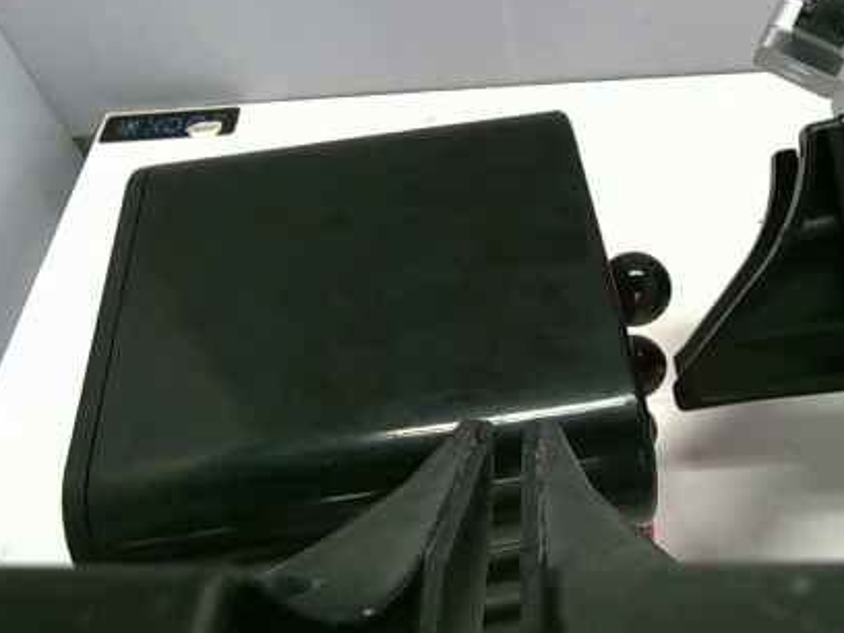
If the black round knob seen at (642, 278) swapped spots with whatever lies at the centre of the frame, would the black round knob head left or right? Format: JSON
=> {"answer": "left"}
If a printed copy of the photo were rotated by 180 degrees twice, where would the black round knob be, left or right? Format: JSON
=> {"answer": "right"}
